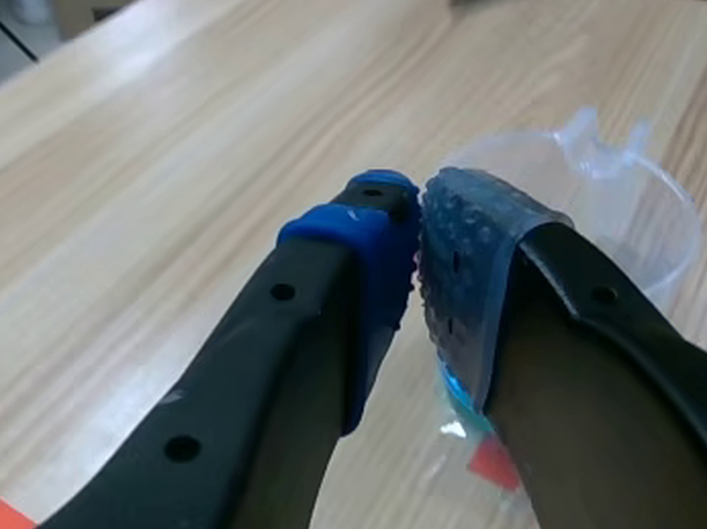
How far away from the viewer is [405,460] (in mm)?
305

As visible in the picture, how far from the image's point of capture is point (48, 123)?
0.482 metres

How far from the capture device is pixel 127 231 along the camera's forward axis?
405mm

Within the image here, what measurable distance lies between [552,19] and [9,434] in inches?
17.04

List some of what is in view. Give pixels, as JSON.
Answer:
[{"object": "beaker", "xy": [611, 203]}]

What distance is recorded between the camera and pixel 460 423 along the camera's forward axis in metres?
0.315

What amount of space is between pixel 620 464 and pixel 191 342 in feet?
0.991

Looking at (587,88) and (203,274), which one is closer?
(203,274)

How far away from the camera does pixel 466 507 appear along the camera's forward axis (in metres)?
0.290

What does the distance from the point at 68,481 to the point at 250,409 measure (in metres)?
0.273

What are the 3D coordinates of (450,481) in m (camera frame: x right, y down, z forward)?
(0.035, 0.079, 0.298)

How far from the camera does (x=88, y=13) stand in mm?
2058

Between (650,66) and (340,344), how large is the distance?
48.5 cm

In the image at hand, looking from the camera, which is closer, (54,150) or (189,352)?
(189,352)

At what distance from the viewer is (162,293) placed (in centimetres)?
37.2

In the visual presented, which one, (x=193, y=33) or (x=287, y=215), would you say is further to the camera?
(x=193, y=33)

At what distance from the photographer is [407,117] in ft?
1.547

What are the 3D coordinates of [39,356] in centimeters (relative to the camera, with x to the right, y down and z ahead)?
(-13.6, 4.0, 34.8)
